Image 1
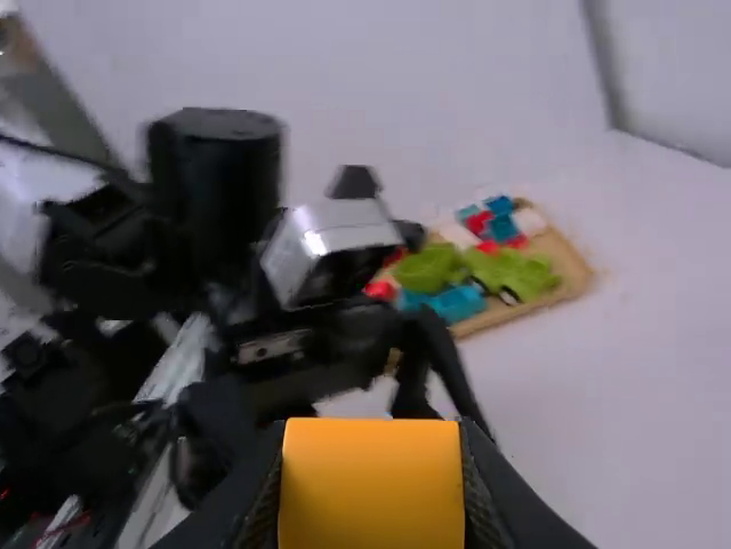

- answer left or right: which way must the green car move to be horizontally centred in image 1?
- left
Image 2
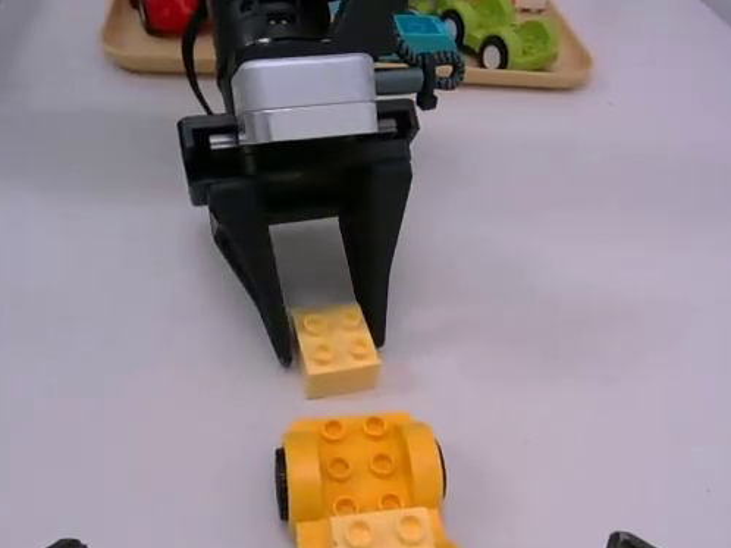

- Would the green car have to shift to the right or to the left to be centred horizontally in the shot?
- left
